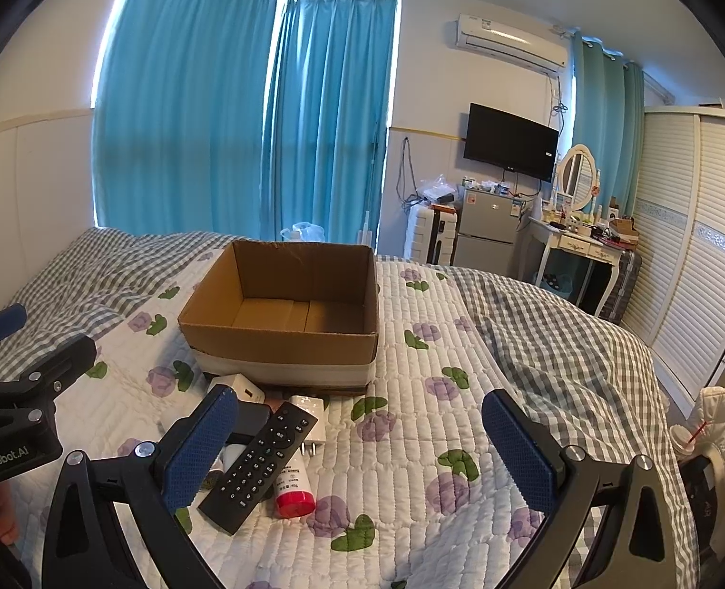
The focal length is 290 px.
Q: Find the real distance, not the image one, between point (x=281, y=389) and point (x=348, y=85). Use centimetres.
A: 229 cm.
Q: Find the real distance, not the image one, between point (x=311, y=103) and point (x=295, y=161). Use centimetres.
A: 50 cm.
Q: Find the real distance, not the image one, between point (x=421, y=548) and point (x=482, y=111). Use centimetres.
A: 227 cm.
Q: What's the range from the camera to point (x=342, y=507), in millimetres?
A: 219 mm.
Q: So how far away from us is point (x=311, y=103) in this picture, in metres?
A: 1.93 m.
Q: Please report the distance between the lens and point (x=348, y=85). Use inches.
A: 72 in.
